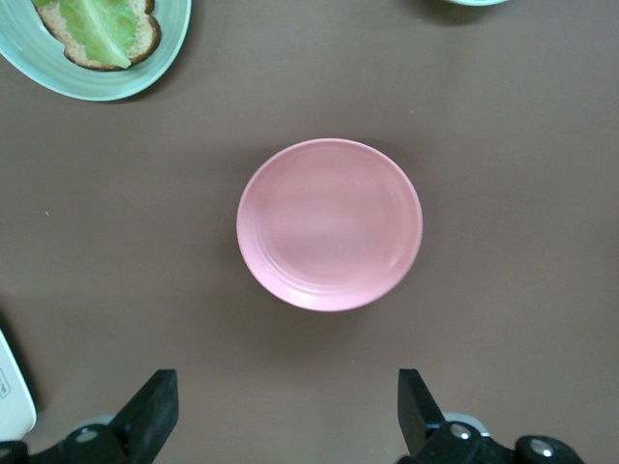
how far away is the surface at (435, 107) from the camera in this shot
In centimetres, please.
Roughly 37.9 centimetres
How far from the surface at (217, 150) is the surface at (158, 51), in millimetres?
Roughly 106 millimetres
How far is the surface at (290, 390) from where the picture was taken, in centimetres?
Roughly 51.7 centimetres
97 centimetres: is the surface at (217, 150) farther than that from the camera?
No
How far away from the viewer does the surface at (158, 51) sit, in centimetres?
Roughly 35.5 centimetres
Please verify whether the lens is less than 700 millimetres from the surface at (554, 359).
Yes
